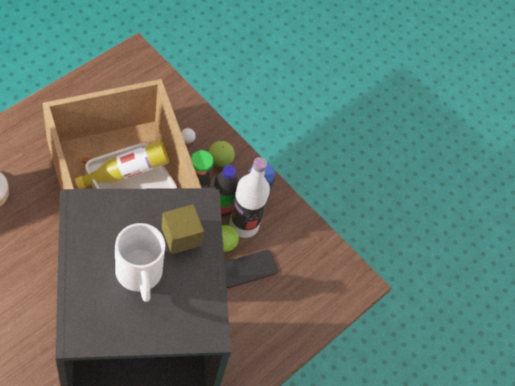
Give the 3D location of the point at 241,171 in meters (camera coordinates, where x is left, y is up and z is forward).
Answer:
(0.043, 0.056, 2.357)

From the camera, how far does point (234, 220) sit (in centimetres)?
221.7

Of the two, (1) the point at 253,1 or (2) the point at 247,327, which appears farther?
(1) the point at 253,1

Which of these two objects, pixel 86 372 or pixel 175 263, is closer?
pixel 175 263

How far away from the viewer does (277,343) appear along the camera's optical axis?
2.134 meters

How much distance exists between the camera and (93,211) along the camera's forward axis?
1524 mm

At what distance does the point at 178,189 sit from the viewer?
1567 mm

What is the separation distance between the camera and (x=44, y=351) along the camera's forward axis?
204.9 cm

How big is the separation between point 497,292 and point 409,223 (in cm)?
40.9

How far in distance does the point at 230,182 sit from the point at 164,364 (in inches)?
22.48

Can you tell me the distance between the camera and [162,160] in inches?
86.44

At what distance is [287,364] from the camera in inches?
83.12

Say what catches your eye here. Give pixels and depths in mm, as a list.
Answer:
- mug (139,252): 1494 mm
- bottle (227,188): 2171 mm

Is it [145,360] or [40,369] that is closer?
[145,360]

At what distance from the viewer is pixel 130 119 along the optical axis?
2.347m

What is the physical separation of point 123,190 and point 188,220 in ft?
0.482

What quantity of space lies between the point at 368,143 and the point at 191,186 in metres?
1.543

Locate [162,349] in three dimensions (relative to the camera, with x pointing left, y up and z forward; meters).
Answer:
(0.150, -0.248, 1.420)
